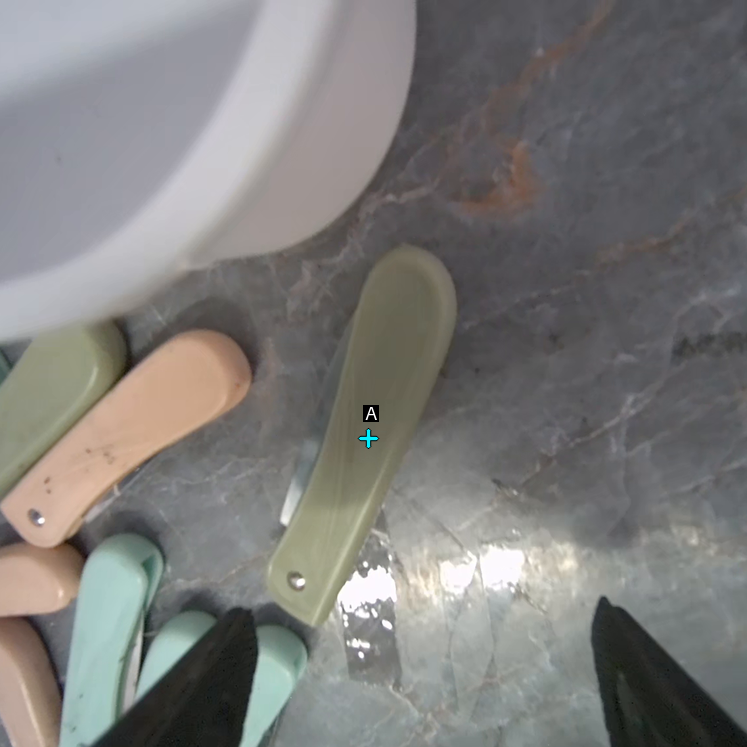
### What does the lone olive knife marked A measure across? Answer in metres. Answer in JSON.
{"estimate_m": 0.025}

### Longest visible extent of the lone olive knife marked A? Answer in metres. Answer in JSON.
{"estimate_m": 0.102}

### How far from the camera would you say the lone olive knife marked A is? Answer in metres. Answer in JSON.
{"estimate_m": 0.115}

